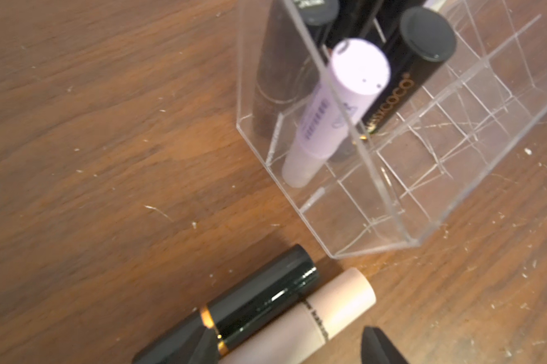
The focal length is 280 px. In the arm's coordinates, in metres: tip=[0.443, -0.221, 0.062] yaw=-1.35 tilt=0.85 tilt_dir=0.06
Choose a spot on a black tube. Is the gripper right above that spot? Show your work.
Black tube: at (266, 291)
Where the gripper would land: (276, 324)
Gap right in the picture ≈ -0.003 m
Gap up in the picture ≈ 0.012 m
Picture right, in the arm's axes = (cos(yaw), sin(yaw)) = (cos(-1.35), sin(-1.35)) = (0.219, -0.976)
Picture up, in the arm's axes = (-sin(yaw), cos(yaw)) = (0.976, 0.219)
Move = gap right × picture right + gap up × picture up = -0.003 × (0.219, -0.976) + 0.012 × (0.976, 0.219) = (0.011, 0.006) m
Target = tip + move = (0.443, -0.221) + (0.011, 0.006) = (0.454, -0.215) m
Distance to move = √(0.011² + 0.006²) = 0.013 m
Lined up (within 0.02 m)? 0.013 < 0.02, so yes
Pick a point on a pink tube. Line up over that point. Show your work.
Pink tube: at (336, 305)
Where the gripper would land: (276, 324)
Gap right in the picture ≈ 0.026 m
Gap up in the picture ≈ 0.007 m
Picture right, in the arm's axes = (cos(yaw), sin(yaw)) = (cos(-1.35), sin(-1.35)) = (0.219, -0.976)
Picture up, in the arm's axes = (-sin(yaw), cos(yaw)) = (0.976, 0.219)
Move = gap right × picture right + gap up × picture up = 0.026 × (0.219, -0.976) + 0.007 × (0.976, 0.219) = (0.013, -0.024) m
Target = tip + move = (0.443, -0.221) + (0.013, -0.024) = (0.456, -0.245) m
Distance to move = √(0.013² + (-0.024)²) = 0.027 m
Already lined up (within 0.02 m)? 0.027 ≥ 0.02, so no
